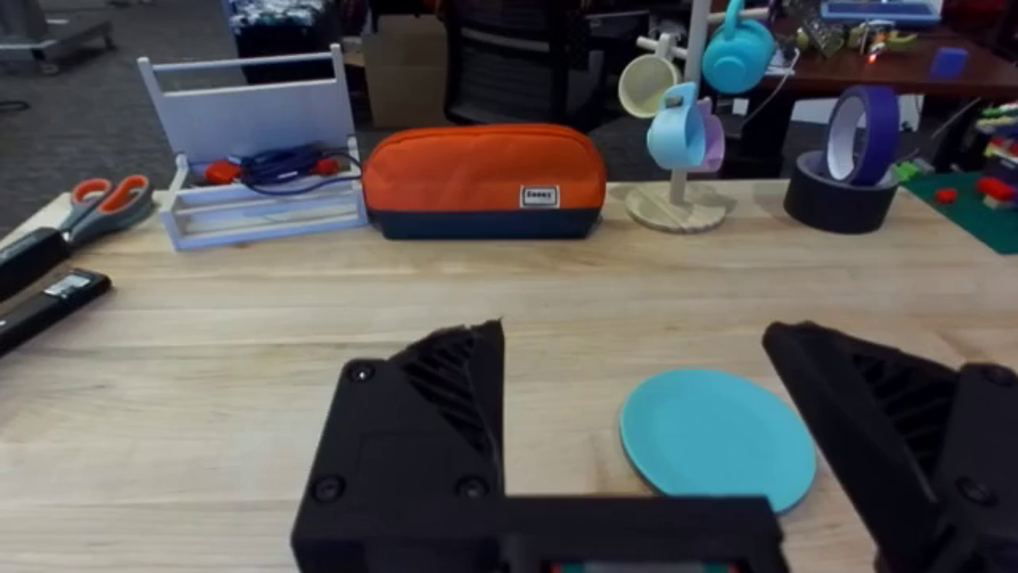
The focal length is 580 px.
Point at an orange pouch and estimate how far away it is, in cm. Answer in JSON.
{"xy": [479, 182], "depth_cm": 54.1}
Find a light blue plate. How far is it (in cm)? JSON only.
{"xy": [716, 438], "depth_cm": 36.2}
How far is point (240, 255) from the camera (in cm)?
55.1
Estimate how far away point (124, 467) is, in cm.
35.5
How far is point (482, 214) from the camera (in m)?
0.55
